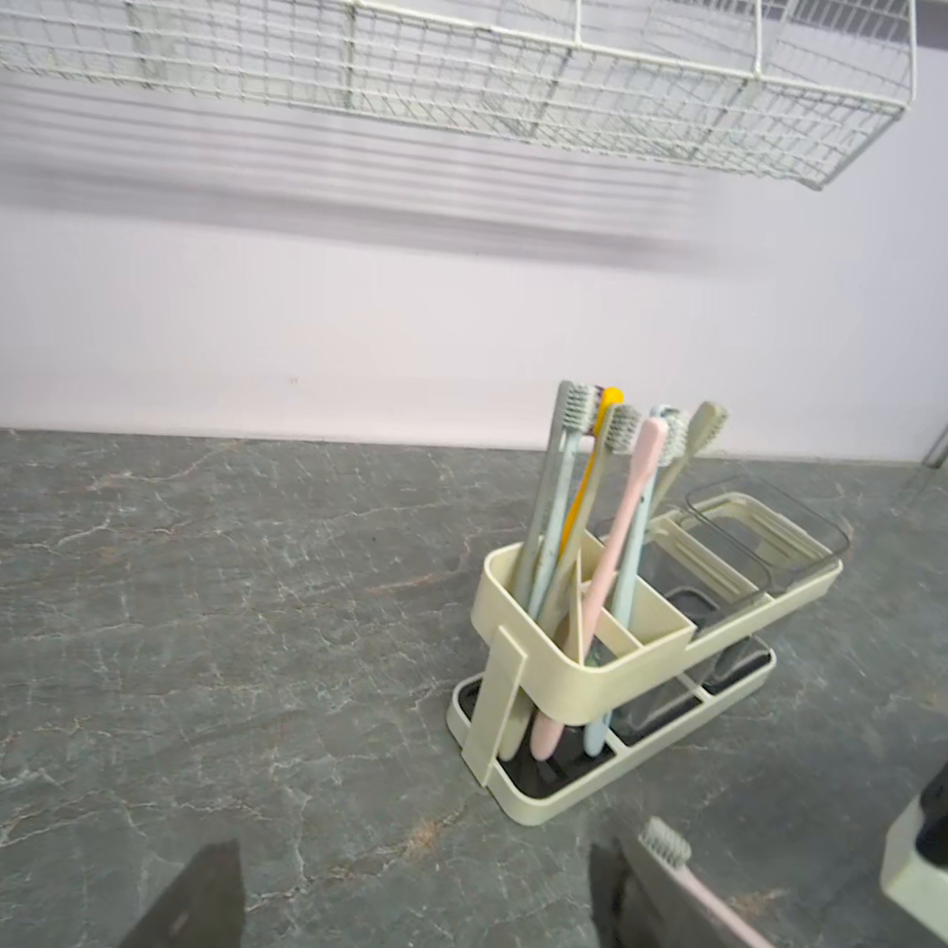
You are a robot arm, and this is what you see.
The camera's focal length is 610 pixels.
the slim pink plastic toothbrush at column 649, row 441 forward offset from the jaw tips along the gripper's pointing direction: 0.17 metres
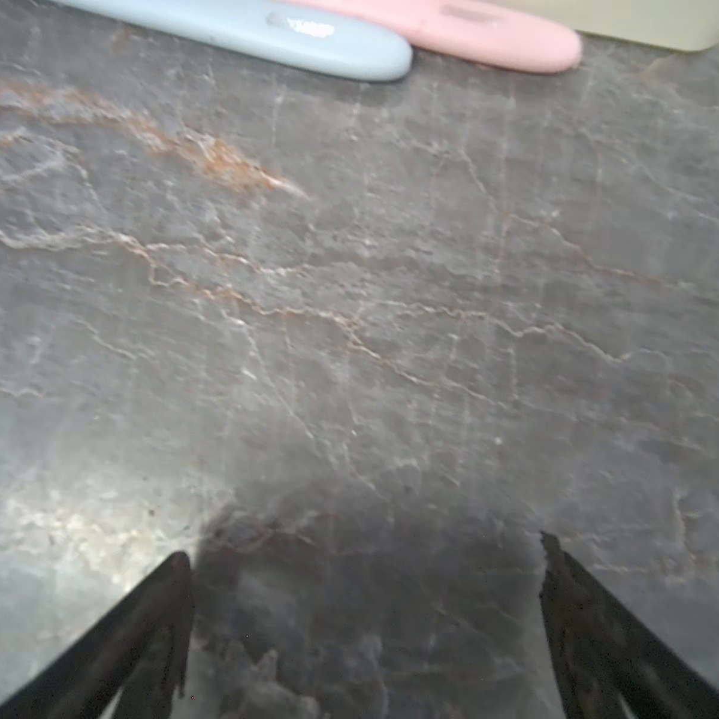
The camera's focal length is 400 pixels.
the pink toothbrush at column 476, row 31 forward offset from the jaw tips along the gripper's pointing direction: 0.08 metres
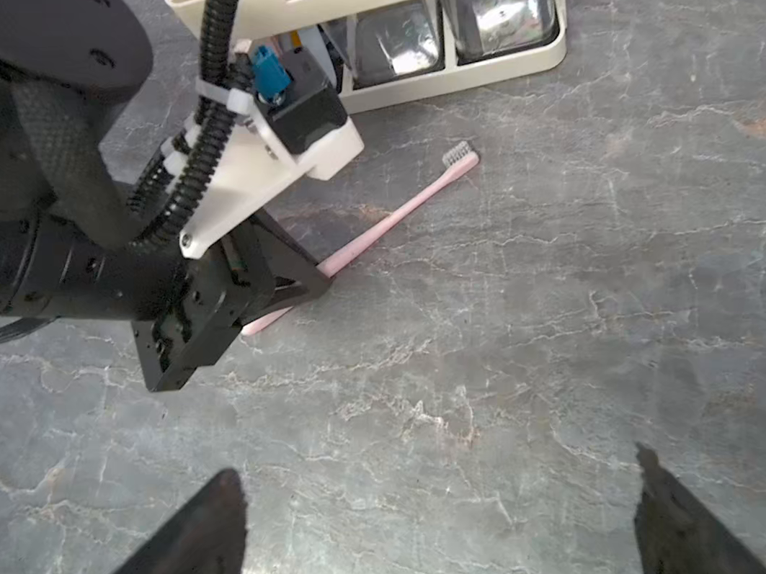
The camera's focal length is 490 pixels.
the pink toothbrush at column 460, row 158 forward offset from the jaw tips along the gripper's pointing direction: 0.25 metres
